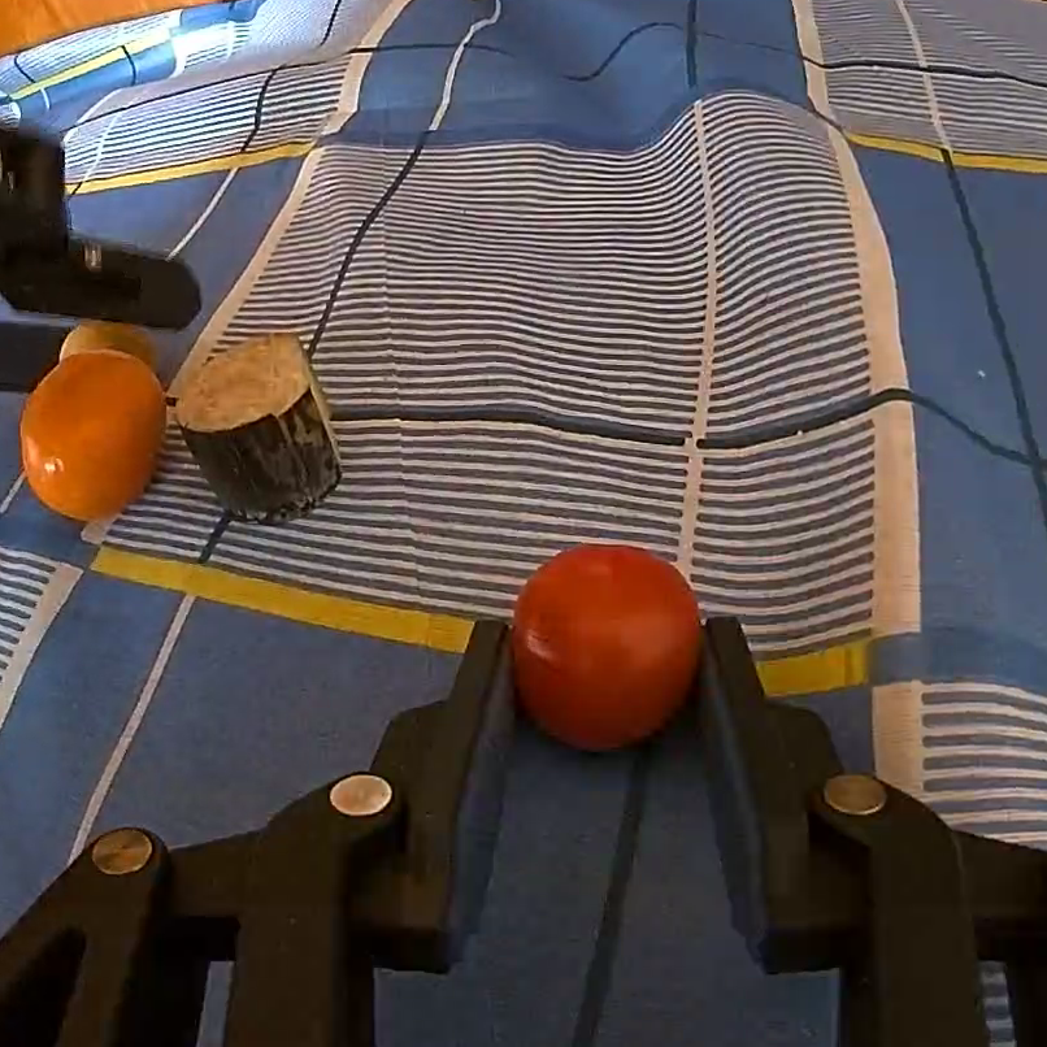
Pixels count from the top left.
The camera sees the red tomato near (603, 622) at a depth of 10.6 cm.
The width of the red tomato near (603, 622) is 2.6 cm.
